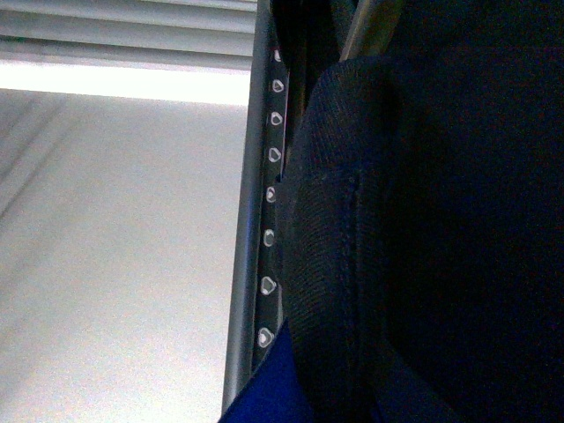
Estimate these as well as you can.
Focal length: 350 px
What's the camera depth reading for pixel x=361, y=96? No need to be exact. 3 in
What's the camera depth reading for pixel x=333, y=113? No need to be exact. 3 in
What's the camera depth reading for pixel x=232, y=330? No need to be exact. 14 in
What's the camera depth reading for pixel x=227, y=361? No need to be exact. 14 in
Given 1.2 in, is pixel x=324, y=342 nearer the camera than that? No
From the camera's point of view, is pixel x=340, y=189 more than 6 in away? No
